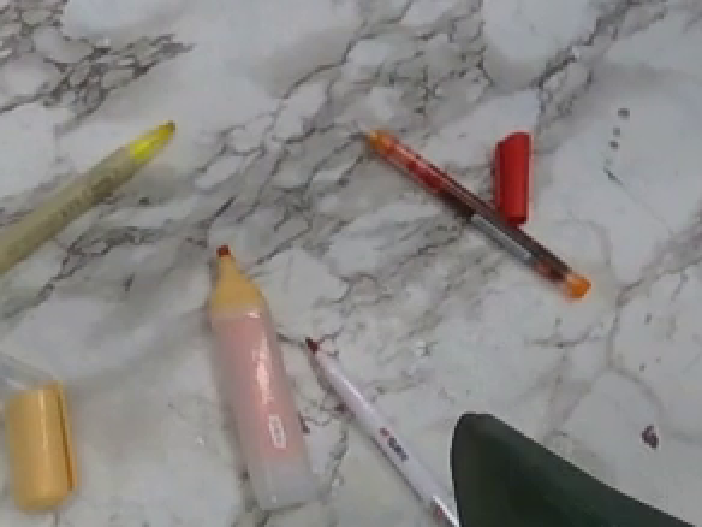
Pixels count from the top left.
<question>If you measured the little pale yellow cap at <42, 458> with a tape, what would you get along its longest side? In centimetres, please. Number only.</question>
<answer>4.1</answer>
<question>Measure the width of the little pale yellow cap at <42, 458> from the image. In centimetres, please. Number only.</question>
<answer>2.2</answer>
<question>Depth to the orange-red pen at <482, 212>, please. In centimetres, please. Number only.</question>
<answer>40.5</answer>
